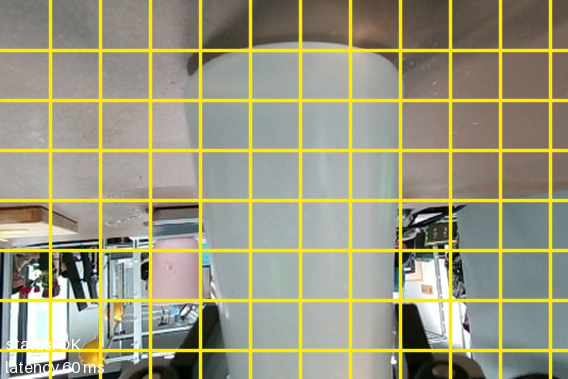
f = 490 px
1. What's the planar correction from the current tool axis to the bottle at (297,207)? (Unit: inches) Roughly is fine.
0 inches left; 2 inches up
